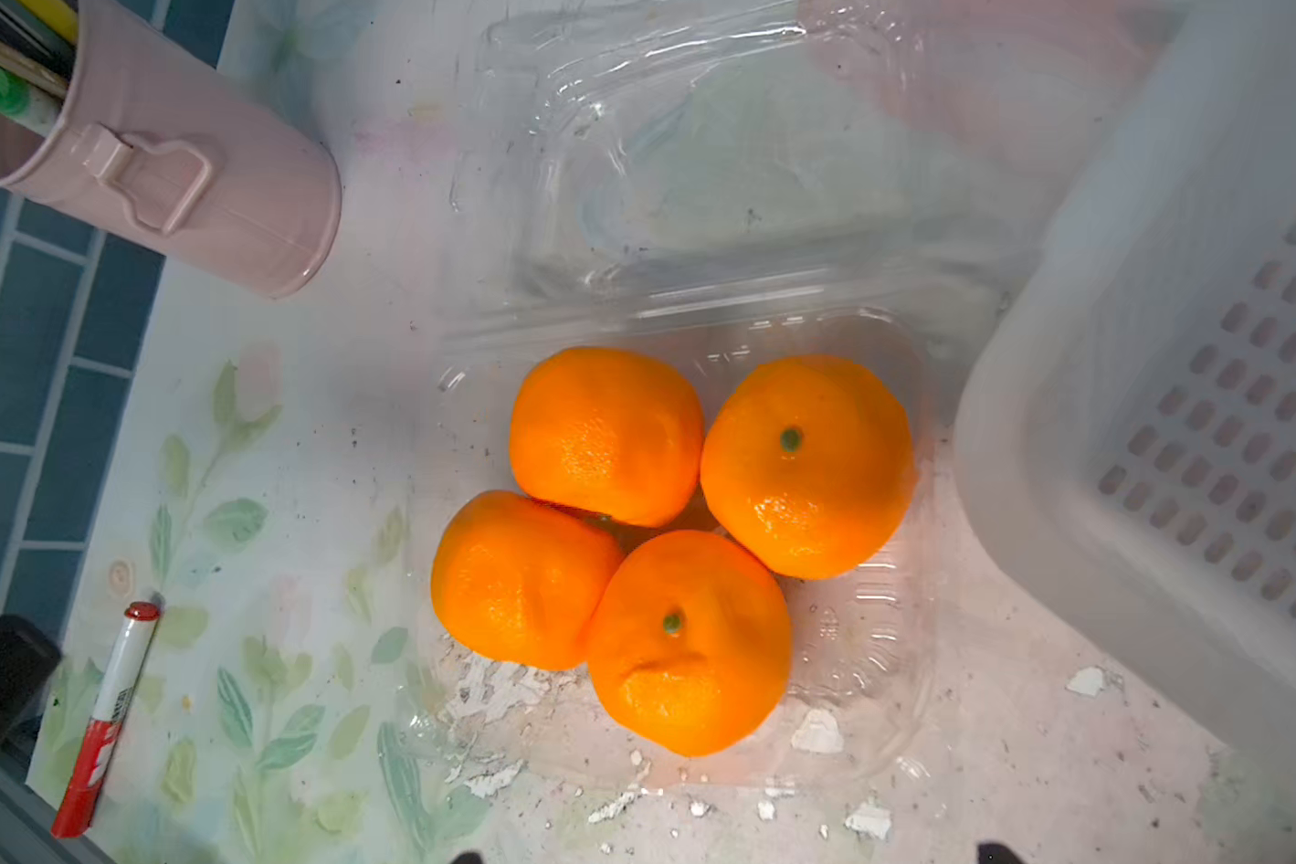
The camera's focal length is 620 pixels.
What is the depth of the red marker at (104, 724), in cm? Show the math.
Real span ~ 14.7 cm
Edges: (66, 837), (147, 602)
Span in the image = sqrt((147 - 66)**2 + (837 - 602)**2) = 249 px
Distance from the camera = focal length * real span / span in the image = 620 * 14.7 / 249 = 36.6 cm
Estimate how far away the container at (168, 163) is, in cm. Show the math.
Real span ~ 8.8 cm
Edges: (96, 226), (210, 67)
Span in the image = sqrt((210 - 96)**2 + (226 - 67)**2) = 196 px
Distance from the camera = focal length * real span / span in the image = 620 * 8.8 / 196 = 27.8 cm
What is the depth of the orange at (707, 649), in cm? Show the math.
Real span ~ 7.1 cm
Edges: (603, 597), (784, 688)
Span in the image = sqrt((784 - 603)**2 + (688 - 597)**2) = 203 px
Distance from the camera = focal length * real span / span in the image = 620 * 7.1 / 203 = 21.7 cm
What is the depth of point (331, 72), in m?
0.377
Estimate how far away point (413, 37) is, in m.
0.358
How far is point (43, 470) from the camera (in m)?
0.411
